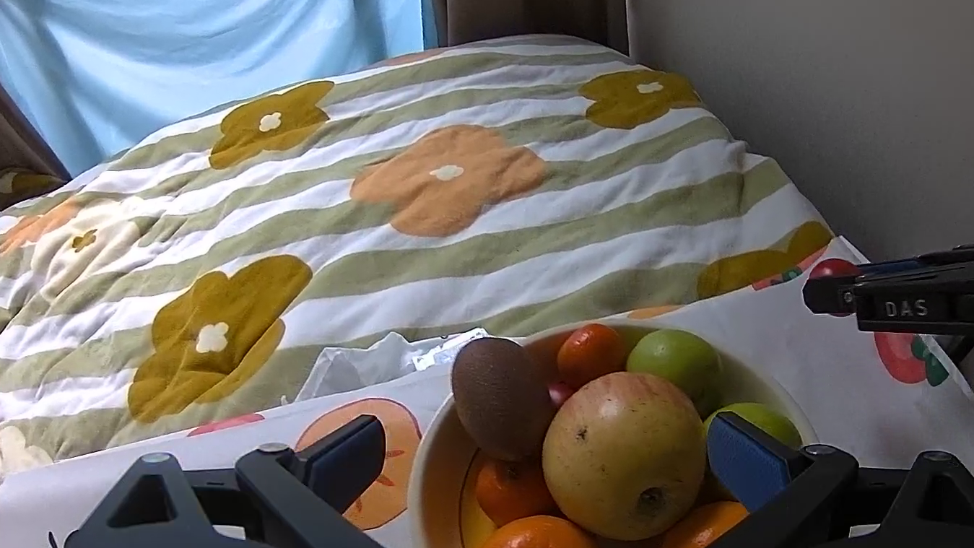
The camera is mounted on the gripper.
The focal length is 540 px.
> In comparison with the large yellow-red apple, is the cream bowl seen at (429, 470) positioned left or right in the photo?
left
> For grasp planning: is the width of the brown kiwi less than 2.4 cm? Return a boolean.
False
> Work out the camera-relative left/right, up/down and forward/back move that takes the large yellow-red apple seen at (622, 455) to the spot where the brown kiwi seen at (499, 399) is. In cm, please.
left: 5.0, up: 1.5, forward: 4.1
